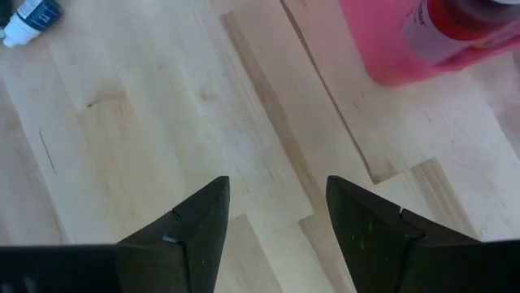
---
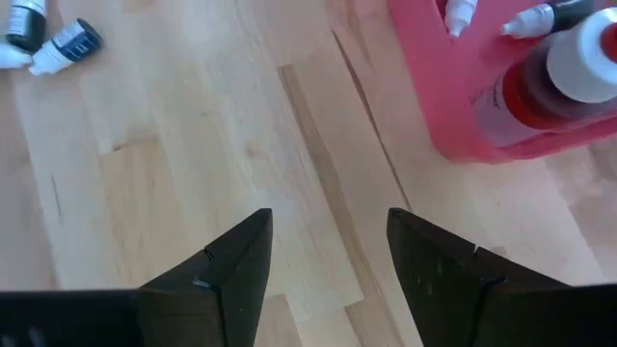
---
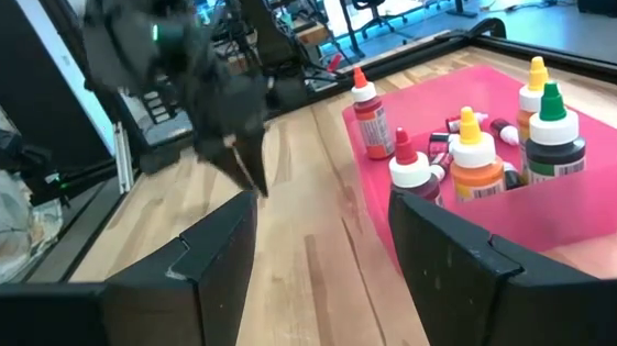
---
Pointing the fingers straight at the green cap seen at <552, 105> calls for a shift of 154 millimetres to the right and 3 millimetres up.
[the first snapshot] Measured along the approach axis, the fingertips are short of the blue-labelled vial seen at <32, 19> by 119 millimetres.
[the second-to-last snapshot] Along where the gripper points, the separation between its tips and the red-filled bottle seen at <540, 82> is 24 millimetres.
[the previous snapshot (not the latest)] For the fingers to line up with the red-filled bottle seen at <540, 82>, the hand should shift 75 millimetres to the right.
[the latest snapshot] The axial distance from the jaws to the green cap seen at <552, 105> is 130 millimetres.
